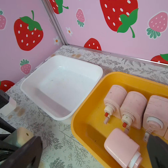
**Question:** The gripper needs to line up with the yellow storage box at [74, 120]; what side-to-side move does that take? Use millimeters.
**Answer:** Left 58 millimeters.

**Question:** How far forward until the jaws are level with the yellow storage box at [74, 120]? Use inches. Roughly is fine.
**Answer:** About 7 inches.

